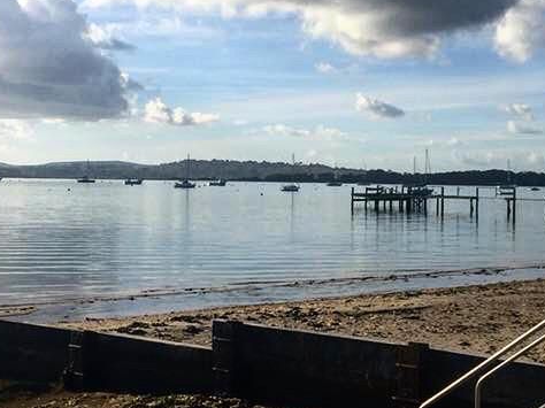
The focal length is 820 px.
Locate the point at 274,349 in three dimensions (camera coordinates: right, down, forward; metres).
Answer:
(0.03, 2.23, 12.68)

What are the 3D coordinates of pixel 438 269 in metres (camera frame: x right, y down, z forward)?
(8.05, 3.18, 39.68)

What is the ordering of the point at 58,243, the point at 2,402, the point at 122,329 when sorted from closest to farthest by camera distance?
the point at 2,402 → the point at 122,329 → the point at 58,243

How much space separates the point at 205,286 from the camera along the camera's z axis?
31.6m

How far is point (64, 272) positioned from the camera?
118ft

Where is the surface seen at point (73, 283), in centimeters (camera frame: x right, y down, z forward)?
(-776, 309, 3255)

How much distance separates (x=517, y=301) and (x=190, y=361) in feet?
46.5

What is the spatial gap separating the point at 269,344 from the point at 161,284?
2026 centimetres

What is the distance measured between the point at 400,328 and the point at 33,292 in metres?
15.5

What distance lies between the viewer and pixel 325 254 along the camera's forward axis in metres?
47.5

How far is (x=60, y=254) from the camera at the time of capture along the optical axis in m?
44.5

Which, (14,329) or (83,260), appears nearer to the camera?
(14,329)

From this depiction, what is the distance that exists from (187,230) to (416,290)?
3861cm

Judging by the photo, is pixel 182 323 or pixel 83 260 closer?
pixel 182 323

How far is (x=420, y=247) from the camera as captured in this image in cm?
5419

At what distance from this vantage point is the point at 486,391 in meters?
10.6

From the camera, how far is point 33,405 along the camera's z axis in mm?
13993

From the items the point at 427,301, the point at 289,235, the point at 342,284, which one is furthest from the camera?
the point at 289,235

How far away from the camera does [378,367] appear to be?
37.9 ft

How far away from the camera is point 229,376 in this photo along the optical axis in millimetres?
12827

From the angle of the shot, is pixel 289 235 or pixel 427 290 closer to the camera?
pixel 427 290

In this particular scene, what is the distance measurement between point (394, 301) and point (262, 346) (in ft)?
44.8

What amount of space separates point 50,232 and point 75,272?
26.8 m
